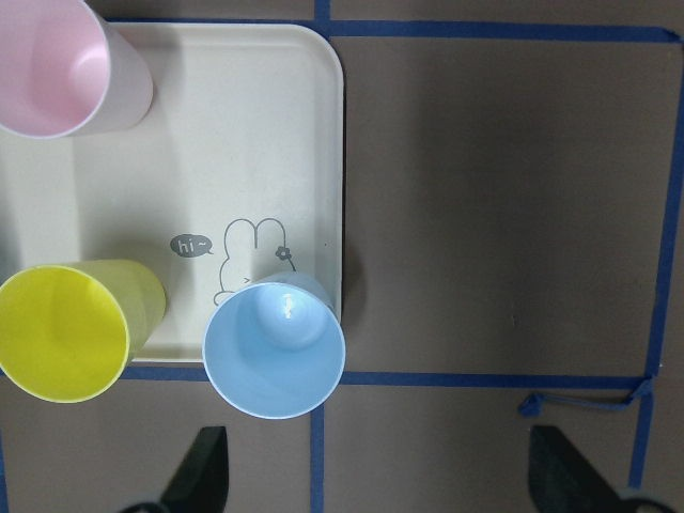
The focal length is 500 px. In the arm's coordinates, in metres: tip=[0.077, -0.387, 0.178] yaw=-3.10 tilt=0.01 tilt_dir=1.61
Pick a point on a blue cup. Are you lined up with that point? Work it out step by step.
Blue cup: pixel (274, 339)
Where the gripper would land: (364, 305)
Gap right in the picture ~ -0.064 m
Gap up in the picture ~ -0.021 m
Picture right, in the arm's axes = (cos(yaw), sin(yaw)) = (cos(-3.10), sin(-3.10)) = (-0.999, -0.042)
Picture up, in the arm's axes = (-sin(yaw), cos(yaw)) = (0.042, -0.999)
Move = gap right * picture right + gap up * picture up = -0.064 * (-0.999, -0.042) + (-0.021) * (0.042, -0.999) = (0.063, 0.024) m
New position = tip + move = (0.077, -0.387) + (0.063, 0.024) = (0.140, -0.363) m
Length of the move = sqrt(0.063**2 + 0.024**2) = 0.067 m
Lined up (within 0.02 m)? 0.067 >= 0.02, so no
